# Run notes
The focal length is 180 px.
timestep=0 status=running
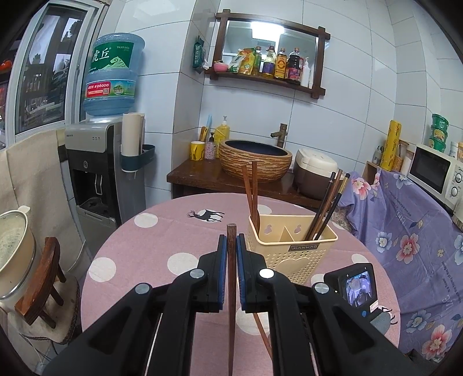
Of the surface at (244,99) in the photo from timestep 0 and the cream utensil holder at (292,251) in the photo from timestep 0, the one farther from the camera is the surface at (244,99) in the photo from timestep 0.
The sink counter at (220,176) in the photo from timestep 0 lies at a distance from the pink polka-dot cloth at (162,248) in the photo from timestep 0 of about 0.52 m.
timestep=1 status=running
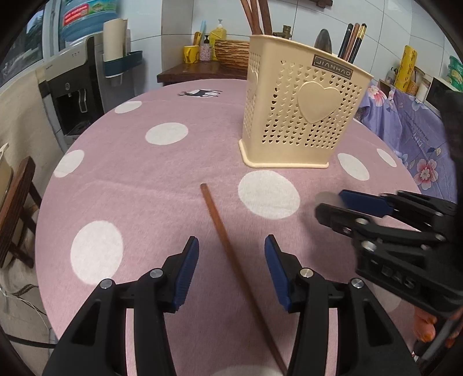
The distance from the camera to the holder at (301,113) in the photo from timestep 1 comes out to 0.17 m.
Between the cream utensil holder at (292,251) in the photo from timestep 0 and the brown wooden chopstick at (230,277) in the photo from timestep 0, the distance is 0.15 m.
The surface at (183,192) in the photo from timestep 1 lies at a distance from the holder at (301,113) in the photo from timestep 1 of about 0.15 m.
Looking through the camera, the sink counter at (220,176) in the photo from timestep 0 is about 0.85 m away.
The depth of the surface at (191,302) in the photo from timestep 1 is 0.12 m.
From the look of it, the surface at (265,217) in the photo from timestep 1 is 0.17 m from the camera.
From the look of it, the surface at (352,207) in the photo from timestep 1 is 0.14 m from the camera.
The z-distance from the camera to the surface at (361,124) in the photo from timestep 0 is 0.97 m.
